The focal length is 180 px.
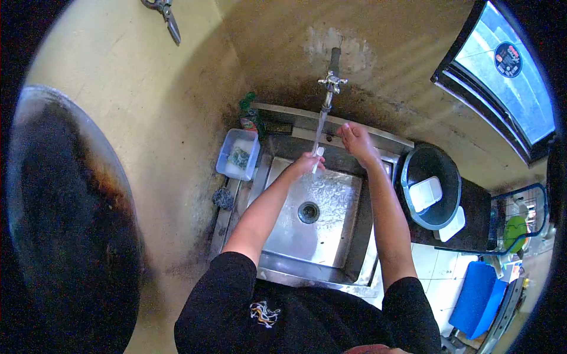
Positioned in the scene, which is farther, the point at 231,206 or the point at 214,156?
the point at 231,206

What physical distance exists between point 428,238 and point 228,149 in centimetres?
100.7

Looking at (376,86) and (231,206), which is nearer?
(376,86)

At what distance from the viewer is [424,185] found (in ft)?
2.038

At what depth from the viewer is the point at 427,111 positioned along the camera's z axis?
0.455 m

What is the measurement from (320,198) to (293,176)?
1.190 feet

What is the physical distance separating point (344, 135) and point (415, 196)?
1.609 ft

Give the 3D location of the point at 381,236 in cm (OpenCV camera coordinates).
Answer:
(22.4, 12.1, 35.7)

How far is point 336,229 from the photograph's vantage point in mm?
830

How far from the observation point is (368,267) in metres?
0.580

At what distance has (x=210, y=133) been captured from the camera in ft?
1.667

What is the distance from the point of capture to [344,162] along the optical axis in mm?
894

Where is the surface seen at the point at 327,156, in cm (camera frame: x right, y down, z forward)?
(23.3, -13.7, 91.4)

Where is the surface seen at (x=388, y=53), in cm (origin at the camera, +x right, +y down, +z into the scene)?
(27.7, -34.0, 32.2)

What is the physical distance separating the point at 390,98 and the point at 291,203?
632 mm

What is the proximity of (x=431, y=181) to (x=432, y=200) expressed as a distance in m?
0.085

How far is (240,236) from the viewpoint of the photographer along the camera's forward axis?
1.205 ft

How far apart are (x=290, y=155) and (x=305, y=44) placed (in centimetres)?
60.3

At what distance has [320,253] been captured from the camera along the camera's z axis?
81.3cm

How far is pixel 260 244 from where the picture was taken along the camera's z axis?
0.398m
